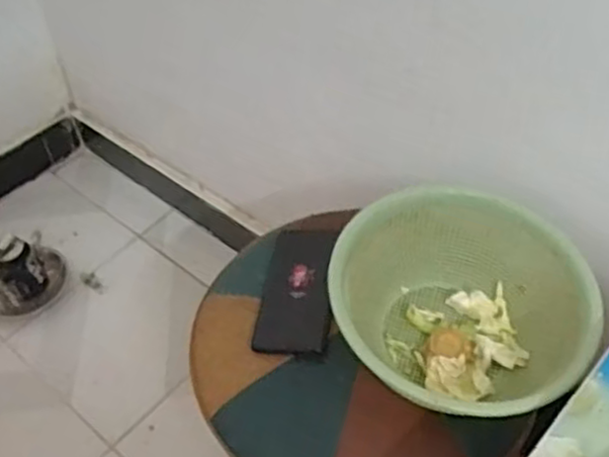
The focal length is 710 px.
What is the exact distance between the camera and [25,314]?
4.050 ft

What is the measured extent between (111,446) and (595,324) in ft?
2.420

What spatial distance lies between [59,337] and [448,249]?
75.6 cm

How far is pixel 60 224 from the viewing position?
4.455 feet

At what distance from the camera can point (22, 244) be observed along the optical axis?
1214 millimetres

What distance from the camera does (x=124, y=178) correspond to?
4.589ft

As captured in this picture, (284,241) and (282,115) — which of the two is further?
(282,115)

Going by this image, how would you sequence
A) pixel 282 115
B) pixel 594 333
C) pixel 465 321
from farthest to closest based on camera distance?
1. pixel 282 115
2. pixel 465 321
3. pixel 594 333

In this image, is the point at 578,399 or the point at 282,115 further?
the point at 282,115

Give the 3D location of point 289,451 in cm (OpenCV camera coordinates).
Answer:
(-1.4, 20.8, 66.5)

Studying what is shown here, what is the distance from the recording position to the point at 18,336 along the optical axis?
1.217 meters

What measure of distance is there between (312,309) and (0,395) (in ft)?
2.185

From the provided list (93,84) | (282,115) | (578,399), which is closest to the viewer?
(578,399)

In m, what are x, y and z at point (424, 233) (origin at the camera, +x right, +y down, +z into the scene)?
(0.123, 0.006, 0.729)

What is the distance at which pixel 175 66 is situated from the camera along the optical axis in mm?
1315

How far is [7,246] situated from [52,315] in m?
0.140

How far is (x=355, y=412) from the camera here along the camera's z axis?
658mm

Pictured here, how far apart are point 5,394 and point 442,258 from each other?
0.775 m

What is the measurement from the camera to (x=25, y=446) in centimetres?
107.1

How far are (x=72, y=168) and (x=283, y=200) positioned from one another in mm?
545

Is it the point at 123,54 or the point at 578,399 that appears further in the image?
the point at 123,54

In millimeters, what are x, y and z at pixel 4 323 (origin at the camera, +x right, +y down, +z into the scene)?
(-519, 165, 1230)

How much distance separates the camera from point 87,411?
1.112 m
